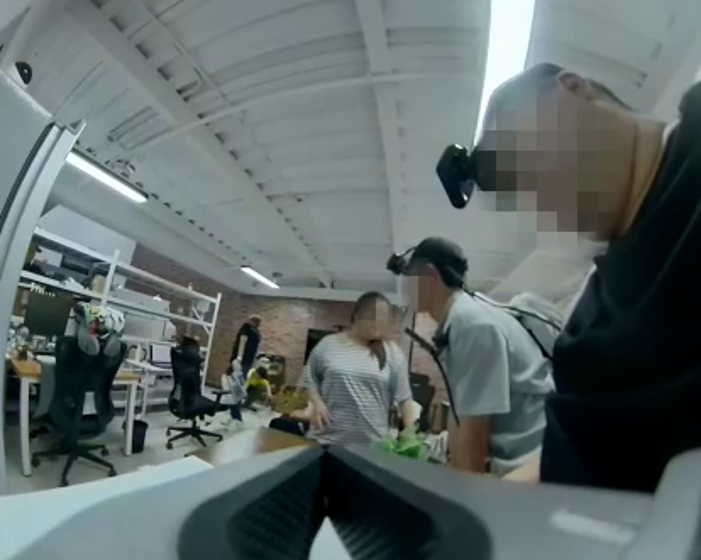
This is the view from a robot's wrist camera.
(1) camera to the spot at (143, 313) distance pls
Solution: Approx. 257.4 cm
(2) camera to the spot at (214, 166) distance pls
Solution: Approx. 206.0 cm
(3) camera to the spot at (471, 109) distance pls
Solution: Approx. 158.1 cm
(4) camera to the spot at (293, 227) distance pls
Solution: Approx. 333.7 cm
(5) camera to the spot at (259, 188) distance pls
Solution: Approx. 264.1 cm
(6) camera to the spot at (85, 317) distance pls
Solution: Approx. 93.8 cm
